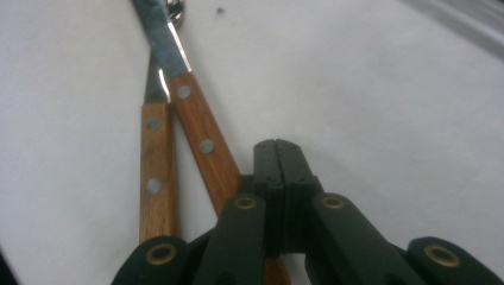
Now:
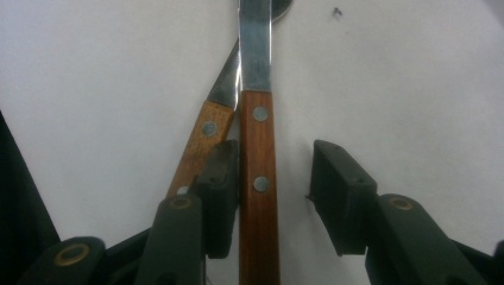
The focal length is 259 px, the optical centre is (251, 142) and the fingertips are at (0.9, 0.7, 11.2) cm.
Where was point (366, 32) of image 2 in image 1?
[248, 19]
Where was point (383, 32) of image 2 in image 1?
[262, 14]
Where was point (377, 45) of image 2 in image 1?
[260, 26]
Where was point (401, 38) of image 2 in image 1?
[279, 14]
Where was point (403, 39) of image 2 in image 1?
[281, 14]
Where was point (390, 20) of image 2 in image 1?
[266, 4]
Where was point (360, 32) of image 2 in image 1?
[243, 20]
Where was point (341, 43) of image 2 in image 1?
[230, 33]
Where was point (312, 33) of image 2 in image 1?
[205, 32]
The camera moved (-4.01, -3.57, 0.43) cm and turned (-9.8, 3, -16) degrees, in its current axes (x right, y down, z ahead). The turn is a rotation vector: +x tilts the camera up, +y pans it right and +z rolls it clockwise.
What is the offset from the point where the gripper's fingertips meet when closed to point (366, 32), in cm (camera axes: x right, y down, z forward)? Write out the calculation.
Match in image 1: (248, 19)
Lens distortion: small
Without the rotation = (248, 19) rotated by (9.8, -3, 16) degrees = (278, -37)
Disparity in x = 278 − 366 = -88 px
Pixels from centre = 278 − 251 = 27 px
Depth = (focal length × move right − pixels from centre × move ahead) ÷ disparity = (259 × (-4.01) − 27 × 0.43) ÷ (-88) = (-1038.59 − 11.61) ÷ (-88) = -1050.2 ÷ (-88) = 11.9 cm
Right of the camera = (x − centre x) × depth ÷ focal length = (366 − 251) × 11.9 ÷ 259 = 5.3 cm
Down from the camera = (y − centre y) × depth ÷ focal length = (32 − 142) × 11.9 ÷ 259 = -5.1 cm
Offset = (right, down, depth) − fingertips = (5.3, -5.1, 11.9) − (0.9, 0.7, 11.2) = (4.4, -5.8, 0.7) cm
Between the fingers? no
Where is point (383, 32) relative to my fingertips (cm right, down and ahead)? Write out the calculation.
Match in image 1: (262, 14)
Lens distortion: small
Without the rotation = (262, 14) rotated by (9.8, -3, 16) degrees = (294, -38)
Disparity in x = 294 − 383 = -89 px
Pixels from centre = 294 − 251 = 43 px
Depth = (focal length × move right − pixels from centre × move ahead) ÷ disparity = (259 × (-4.01) − 43 × 0.43) ÷ (-89) = (-1038.59 − 18.49) ÷ (-89) = -1057.08 ÷ (-89) = 11.9 cm
Right of the camera = (x − centre x) × depth ÷ focal length = (383 − 251) × 11.9 ÷ 259 = 6.1 cm
Down from the camera = (y − centre y) × depth ÷ focal length = (32 − 142) × 11.9 ÷ 259 = -5.1 cm
Offset = (right, down, depth) − fingertips = (6.1, -5.1, 11.9) − (0.9, 0.7, 11.2) = (5.2, -5.8, 0.7) cm
Between the fingers? no
